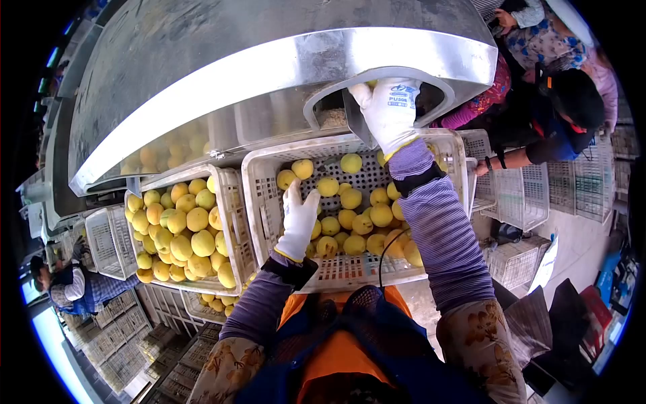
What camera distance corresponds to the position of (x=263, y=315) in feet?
1.02

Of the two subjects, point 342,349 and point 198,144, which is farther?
point 198,144

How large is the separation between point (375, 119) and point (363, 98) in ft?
0.10

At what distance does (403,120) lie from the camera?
9.39 inches

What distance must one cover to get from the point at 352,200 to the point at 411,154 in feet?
1.37

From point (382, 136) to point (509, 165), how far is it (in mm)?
922

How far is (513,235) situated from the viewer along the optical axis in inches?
47.67

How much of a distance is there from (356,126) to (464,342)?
1.174ft

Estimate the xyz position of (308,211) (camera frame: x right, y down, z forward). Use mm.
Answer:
(-39, 5, 392)

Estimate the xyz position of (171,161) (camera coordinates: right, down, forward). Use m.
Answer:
(-0.495, -0.147, 0.496)

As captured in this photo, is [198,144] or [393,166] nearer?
[393,166]

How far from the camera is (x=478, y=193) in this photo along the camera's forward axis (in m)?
1.28

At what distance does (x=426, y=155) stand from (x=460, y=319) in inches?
8.40

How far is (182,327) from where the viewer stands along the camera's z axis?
144.6 centimetres

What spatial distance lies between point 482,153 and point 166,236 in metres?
1.76

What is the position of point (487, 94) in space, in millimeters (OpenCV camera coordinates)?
(712, -513, 619)

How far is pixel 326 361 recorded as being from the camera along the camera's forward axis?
0.16 metres

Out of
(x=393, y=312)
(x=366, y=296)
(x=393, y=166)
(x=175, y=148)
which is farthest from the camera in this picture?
(x=175, y=148)

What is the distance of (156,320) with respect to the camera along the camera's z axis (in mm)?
1530

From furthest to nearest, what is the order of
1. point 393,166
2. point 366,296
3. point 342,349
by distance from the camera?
point 366,296
point 393,166
point 342,349

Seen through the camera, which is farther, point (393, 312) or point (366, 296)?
point (366, 296)

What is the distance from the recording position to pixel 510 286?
48.71 inches

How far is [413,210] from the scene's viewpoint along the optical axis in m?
0.26
